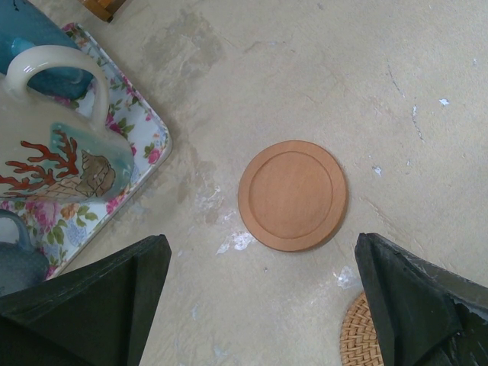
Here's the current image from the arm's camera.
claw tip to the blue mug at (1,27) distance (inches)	11.0
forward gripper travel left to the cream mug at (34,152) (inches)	3.3
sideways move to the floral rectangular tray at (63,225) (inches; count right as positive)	-8.4
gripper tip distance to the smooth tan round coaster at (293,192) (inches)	4.7
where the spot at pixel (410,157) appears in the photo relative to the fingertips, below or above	above
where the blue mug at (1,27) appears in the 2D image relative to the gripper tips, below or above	above
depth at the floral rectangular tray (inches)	13.0
